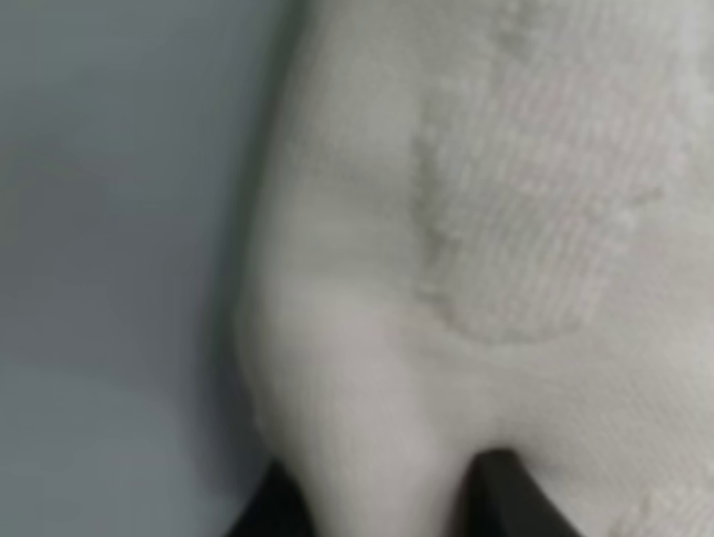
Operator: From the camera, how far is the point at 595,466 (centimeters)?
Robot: 10.6 cm
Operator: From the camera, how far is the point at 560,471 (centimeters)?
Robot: 10.6 cm
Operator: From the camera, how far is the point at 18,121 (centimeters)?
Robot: 10.9 cm
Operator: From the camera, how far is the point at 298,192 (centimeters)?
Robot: 10.0 cm
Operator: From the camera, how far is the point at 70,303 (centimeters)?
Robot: 11.7 cm
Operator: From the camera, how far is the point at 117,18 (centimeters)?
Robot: 10.3 cm
